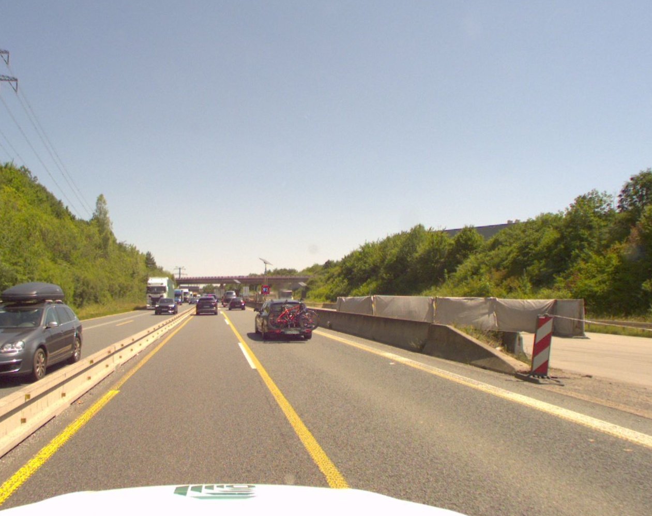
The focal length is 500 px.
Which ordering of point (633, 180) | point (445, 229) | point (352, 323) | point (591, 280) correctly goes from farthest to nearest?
point (445, 229) → point (633, 180) → point (591, 280) → point (352, 323)

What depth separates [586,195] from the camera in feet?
182

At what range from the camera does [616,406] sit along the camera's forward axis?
7.80 metres

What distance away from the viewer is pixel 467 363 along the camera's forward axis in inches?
470

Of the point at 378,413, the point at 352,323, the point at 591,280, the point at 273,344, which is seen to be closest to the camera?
the point at 378,413

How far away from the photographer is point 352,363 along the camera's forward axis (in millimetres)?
11503

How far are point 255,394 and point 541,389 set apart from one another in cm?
458

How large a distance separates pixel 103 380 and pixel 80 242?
5452 cm

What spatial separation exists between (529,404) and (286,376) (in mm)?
3906

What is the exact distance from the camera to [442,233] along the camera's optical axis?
79617 millimetres

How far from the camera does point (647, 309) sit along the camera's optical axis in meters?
38.0

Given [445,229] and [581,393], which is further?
[445,229]

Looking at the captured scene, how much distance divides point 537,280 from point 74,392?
52.3m

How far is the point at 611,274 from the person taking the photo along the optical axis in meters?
43.3

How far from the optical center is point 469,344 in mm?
12468

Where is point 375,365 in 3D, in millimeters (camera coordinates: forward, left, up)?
(11370, -936, -2326)

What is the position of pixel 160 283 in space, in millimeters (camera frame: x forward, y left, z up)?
(60306, 21168, -3155)

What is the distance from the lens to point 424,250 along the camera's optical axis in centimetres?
8320

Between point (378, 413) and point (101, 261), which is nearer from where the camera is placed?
point (378, 413)

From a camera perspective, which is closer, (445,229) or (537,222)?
(537,222)

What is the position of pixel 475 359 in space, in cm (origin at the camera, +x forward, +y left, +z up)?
(1184, -306, -222)

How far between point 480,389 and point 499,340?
6601 millimetres

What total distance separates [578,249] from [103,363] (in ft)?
168
